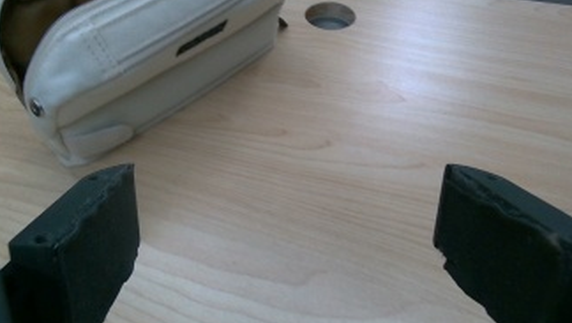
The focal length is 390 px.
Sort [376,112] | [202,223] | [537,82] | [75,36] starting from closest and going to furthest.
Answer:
[75,36] < [202,223] < [376,112] < [537,82]

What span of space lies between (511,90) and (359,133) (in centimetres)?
13.5

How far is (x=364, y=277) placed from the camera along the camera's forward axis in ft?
0.720

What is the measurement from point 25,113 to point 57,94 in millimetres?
143

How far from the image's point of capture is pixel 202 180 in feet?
0.837

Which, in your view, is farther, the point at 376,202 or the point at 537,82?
the point at 537,82

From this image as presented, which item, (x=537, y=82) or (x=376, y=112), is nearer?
(x=376, y=112)

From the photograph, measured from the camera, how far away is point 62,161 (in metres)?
0.250

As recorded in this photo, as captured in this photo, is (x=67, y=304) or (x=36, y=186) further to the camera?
(x=36, y=186)

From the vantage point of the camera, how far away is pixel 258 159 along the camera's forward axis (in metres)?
0.268

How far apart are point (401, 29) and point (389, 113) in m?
0.117

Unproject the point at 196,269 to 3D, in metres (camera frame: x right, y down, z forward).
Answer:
(-0.052, 0.062, 0.218)

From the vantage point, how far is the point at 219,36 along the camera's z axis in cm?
25.2

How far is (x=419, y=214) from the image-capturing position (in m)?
0.246

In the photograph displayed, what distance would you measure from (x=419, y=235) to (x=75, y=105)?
209 millimetres

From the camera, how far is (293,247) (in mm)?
228

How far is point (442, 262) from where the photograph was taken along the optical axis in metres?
0.227

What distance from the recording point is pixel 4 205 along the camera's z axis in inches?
9.35

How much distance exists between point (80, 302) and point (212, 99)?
25.0 centimetres

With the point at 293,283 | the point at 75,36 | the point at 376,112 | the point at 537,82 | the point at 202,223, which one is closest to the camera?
the point at 75,36

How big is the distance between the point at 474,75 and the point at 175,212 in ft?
0.867

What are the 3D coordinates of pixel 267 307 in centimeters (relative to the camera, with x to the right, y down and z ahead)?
(-1.0, 7.9, 20.7)

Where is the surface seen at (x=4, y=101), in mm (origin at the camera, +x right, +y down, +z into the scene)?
(-232, -50, 297)
